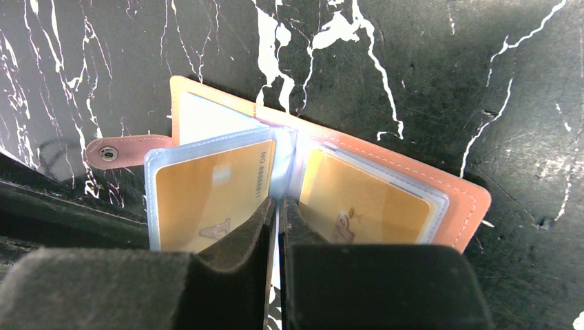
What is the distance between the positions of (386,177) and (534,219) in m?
0.050

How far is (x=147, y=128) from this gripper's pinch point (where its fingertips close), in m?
0.112

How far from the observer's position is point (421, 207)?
10.8 cm

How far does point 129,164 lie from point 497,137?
180mm

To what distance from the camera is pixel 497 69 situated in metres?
0.091

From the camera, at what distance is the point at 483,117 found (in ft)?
0.318

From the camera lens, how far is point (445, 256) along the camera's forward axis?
3.3 cm

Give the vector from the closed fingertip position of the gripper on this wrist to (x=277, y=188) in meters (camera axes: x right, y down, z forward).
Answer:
(0.000, -0.007, -0.002)

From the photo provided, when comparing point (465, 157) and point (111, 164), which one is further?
point (111, 164)

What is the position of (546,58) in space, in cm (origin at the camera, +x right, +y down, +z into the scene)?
(7.2, -3.1, 8.4)

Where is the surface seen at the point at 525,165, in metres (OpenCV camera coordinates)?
(0.075, -0.001, 0.095)

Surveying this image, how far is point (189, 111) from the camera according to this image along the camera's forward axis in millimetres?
160

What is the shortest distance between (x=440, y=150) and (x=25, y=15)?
1.044ft

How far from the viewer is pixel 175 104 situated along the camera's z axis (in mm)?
168

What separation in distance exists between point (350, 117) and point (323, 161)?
0.022m

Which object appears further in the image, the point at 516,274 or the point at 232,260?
the point at 516,274

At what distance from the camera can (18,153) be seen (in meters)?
0.365

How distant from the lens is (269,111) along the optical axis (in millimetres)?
140

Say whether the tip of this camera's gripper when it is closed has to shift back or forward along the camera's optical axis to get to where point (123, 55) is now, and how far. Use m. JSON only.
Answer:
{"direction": "forward", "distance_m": 0.038}

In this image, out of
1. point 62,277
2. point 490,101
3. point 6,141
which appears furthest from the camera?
point 6,141

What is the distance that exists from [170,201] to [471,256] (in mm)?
116

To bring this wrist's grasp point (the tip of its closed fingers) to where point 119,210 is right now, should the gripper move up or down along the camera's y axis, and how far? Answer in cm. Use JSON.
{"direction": "down", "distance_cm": 2.1}

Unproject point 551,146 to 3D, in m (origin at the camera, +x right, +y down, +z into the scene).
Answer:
(0.079, -0.007, 0.090)

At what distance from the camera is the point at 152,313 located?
31 millimetres

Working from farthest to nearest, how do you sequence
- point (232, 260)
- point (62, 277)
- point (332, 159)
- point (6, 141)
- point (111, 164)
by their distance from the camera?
point (6, 141), point (111, 164), point (332, 159), point (232, 260), point (62, 277)

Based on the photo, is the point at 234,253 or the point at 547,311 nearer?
the point at 234,253

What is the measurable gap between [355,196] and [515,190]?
55 millimetres
